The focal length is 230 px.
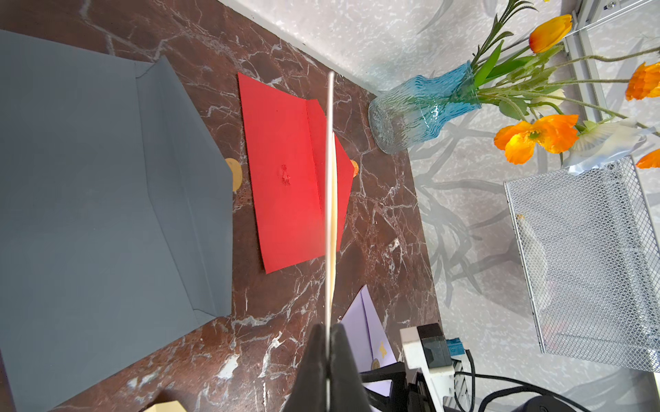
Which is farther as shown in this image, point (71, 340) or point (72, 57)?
point (72, 57)

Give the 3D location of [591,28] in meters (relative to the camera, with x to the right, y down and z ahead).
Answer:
(0.540, -0.340, 0.473)

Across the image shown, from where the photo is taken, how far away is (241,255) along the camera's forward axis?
0.788 feet

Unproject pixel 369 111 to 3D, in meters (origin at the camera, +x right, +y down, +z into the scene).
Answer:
(0.089, -0.193, 0.509)

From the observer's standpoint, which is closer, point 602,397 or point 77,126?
point 77,126

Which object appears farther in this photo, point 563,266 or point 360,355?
point 563,266

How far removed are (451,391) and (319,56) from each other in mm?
511

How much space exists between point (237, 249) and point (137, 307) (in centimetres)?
8.6

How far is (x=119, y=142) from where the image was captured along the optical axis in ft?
0.590

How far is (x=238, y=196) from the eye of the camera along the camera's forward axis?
0.248 m

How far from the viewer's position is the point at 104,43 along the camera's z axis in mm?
185

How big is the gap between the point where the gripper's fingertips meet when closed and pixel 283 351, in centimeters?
19.7

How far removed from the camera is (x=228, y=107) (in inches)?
10.15

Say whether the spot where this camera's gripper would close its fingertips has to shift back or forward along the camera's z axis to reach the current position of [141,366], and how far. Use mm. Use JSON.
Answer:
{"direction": "forward", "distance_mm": 73}

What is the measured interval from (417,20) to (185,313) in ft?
1.789

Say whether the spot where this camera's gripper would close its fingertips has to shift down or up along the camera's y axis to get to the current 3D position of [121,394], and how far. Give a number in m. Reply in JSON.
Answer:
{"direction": "down", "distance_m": 0.072}

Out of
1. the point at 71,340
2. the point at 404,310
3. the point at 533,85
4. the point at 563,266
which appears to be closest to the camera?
the point at 71,340

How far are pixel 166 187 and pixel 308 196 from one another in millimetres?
170

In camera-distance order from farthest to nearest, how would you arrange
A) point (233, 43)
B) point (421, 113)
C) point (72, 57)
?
point (421, 113) > point (233, 43) > point (72, 57)

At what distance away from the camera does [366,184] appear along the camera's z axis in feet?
1.495

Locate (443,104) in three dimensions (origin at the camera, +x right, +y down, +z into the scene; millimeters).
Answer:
(219, -178, 439)

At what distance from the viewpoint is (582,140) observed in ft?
1.086

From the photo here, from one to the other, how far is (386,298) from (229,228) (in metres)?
0.345

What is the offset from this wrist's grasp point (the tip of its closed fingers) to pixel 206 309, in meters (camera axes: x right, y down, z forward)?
(-0.109, 0.037, 0.110)

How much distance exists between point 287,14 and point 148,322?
0.405 metres

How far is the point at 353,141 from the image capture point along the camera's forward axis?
44.7 cm

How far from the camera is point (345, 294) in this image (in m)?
0.352
